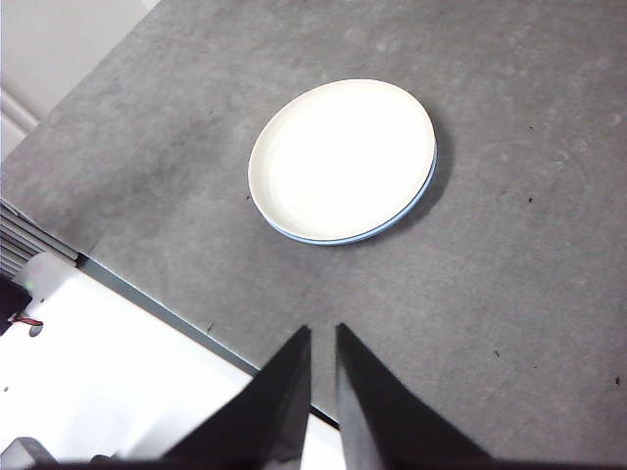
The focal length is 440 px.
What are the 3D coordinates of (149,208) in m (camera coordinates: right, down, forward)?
(-0.216, -0.032, 0.557)

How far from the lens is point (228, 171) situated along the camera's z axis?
0.55m

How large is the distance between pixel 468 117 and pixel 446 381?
0.914 ft

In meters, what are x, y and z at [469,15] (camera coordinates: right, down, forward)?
(0.187, -0.275, 0.558)

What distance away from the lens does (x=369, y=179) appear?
46.1 cm

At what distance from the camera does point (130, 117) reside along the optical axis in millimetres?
671

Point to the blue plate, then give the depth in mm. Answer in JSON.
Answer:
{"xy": [428, 175], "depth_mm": 420}

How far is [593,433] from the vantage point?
0.996 ft

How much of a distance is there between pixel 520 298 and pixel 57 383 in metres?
0.46

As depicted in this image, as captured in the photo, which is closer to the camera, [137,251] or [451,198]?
[451,198]

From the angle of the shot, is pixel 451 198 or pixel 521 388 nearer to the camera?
pixel 521 388

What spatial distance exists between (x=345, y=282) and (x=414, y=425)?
346 mm

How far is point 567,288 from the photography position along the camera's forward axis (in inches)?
14.04

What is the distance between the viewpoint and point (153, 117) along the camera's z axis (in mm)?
654

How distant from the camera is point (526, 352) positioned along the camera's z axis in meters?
0.34

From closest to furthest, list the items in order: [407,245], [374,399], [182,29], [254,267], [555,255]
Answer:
[374,399] → [555,255] → [407,245] → [254,267] → [182,29]

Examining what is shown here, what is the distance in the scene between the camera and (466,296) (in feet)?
1.24

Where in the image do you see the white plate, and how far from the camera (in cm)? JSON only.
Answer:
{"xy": [341, 160], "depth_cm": 48.9}

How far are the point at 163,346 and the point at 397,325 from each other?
23.5 cm
